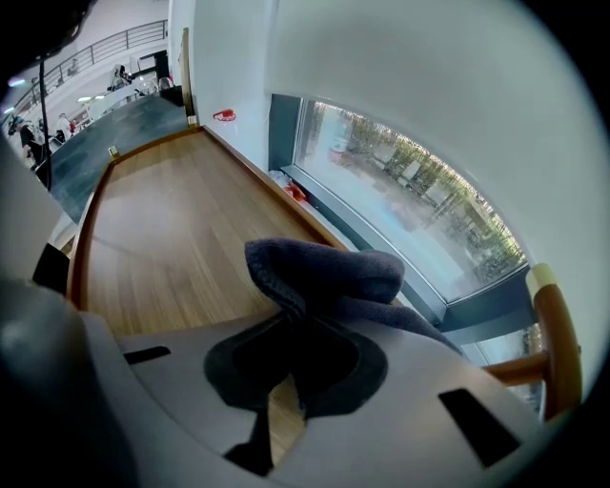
Next, the distance between the spot at pixel x=249, y=123 and the spot at pixel x=366, y=193. (in centimetres) Digits only.
50

Compute the depth of the spot at pixel x=280, y=303 in camera coordinates. (in centimetres) Digits only.
9

Judging from the image, how far is the spot at pixel x=184, y=185 from the spot at pixel x=423, y=312 (centimetres)? Digits only.
66

Quick sanity check: the spot at pixel x=249, y=123 more than 20 centimeters out from the camera? Return a boolean.
true

